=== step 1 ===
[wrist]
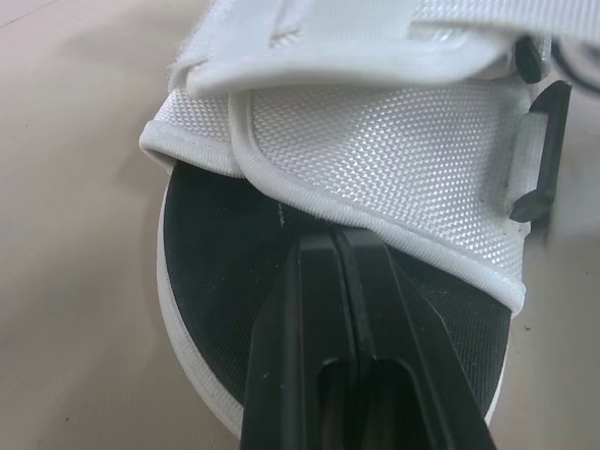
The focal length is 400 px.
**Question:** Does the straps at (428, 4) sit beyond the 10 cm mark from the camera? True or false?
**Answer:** false

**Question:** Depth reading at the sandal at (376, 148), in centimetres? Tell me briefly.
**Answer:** 9.5 cm or so.

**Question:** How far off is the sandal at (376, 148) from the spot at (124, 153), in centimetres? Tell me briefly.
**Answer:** 9.3 cm or so.

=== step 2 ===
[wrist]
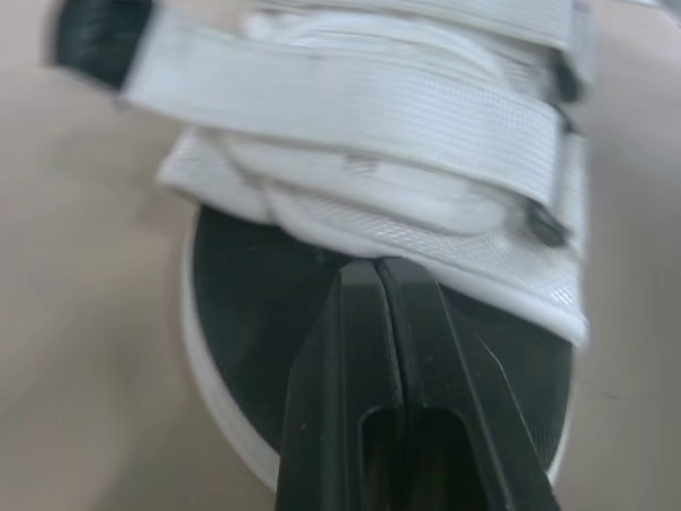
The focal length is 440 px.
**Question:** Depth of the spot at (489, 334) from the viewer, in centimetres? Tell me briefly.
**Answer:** Maybe 9.9 cm.

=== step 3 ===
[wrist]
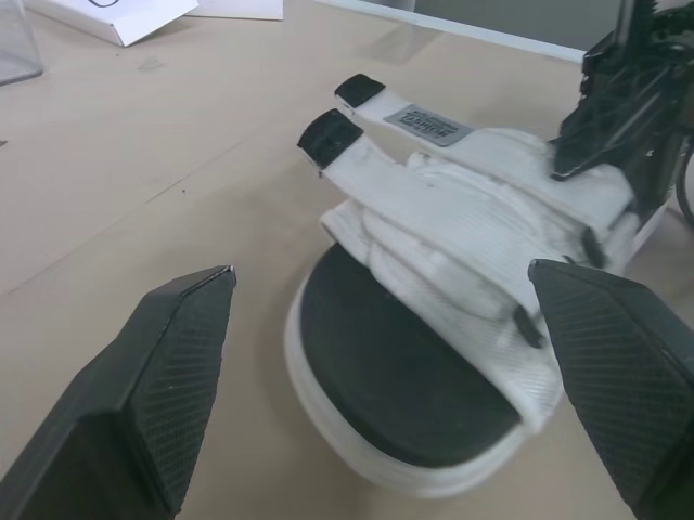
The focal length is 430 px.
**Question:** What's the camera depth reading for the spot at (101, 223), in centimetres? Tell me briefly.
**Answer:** Approximately 22.6 cm.

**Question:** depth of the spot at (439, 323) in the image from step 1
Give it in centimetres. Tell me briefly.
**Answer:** I'd say 6.1 cm.

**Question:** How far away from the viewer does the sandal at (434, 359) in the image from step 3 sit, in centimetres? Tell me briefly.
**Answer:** The depth is 13.8 cm.

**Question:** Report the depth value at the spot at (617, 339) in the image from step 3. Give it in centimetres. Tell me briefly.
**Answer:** I'd estimate 7.0 cm.

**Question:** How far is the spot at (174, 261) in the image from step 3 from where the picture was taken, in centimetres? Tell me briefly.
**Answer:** That's 20.8 cm.

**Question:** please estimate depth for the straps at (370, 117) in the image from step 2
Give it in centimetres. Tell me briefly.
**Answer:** I'd say 9.9 cm.

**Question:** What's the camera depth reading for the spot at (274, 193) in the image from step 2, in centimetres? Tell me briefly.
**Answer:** Somewhere near 10.7 cm.

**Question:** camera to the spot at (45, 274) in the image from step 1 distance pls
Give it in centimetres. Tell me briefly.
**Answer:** It's 10.6 cm away.

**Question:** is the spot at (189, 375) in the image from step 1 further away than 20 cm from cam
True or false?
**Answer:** false

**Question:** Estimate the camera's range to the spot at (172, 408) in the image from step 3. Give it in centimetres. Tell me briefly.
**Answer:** About 6.7 cm.

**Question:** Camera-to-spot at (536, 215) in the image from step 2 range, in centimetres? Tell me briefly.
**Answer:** I'd say 10.3 cm.

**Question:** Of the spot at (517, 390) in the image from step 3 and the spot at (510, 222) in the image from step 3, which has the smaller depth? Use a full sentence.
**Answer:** The closer one is the spot at (517, 390) in the image from step 3.

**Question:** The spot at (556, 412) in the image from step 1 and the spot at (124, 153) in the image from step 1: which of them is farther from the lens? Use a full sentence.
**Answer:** My answer is the spot at (124, 153) in the image from step 1.

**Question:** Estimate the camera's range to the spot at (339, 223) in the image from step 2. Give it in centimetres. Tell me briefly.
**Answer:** 10.3 cm or so.

